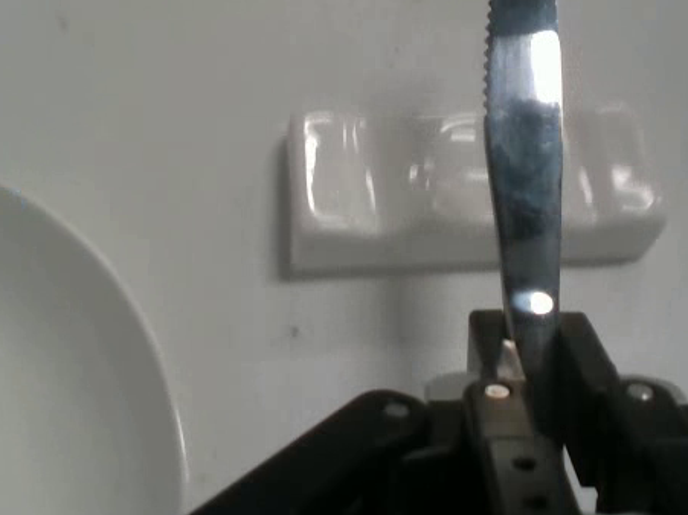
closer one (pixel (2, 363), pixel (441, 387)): pixel (441, 387)
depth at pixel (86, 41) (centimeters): 28
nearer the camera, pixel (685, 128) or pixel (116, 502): pixel (116, 502)
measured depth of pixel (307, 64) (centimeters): 29
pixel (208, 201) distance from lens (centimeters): 27
